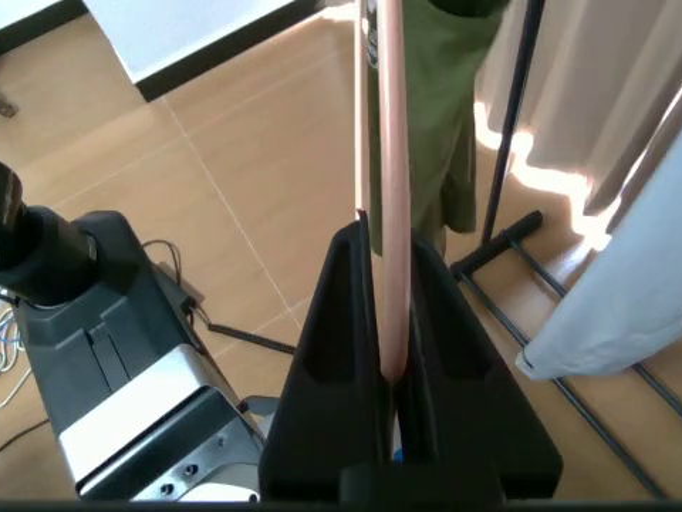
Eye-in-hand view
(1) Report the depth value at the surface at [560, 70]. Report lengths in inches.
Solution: 35.9 inches.
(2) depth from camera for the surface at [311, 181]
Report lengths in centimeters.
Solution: 152.5 centimeters.
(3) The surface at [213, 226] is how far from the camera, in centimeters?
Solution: 153.8 centimeters.
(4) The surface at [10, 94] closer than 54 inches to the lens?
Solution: No.
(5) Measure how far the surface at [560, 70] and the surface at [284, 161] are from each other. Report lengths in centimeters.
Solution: 92.2 centimeters.
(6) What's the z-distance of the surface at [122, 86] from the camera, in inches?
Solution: 78.1 inches.
